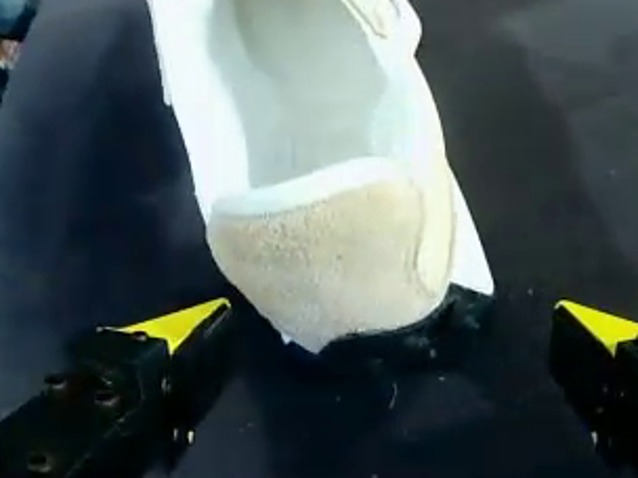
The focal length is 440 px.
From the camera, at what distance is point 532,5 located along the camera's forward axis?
0.709 feet

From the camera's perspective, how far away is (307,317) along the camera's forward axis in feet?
0.357

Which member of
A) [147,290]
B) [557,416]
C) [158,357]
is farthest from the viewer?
[147,290]

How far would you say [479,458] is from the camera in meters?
0.162

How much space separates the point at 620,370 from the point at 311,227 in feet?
0.223

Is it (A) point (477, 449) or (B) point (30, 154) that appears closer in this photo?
(A) point (477, 449)

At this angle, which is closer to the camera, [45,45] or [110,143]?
[110,143]

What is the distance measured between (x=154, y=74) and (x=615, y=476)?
0.364 m

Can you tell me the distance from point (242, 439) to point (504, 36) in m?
0.256

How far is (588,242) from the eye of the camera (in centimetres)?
17.1

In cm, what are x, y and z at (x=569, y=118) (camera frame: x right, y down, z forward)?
(12.6, -5.7, 19.0)

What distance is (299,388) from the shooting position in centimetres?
19.5

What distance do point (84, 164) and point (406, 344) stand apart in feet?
0.813

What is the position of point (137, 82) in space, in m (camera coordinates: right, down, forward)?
(-0.140, -0.108, 0.297)

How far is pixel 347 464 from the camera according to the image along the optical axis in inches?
7.04

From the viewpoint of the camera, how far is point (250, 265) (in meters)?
0.099

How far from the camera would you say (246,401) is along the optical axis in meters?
0.201
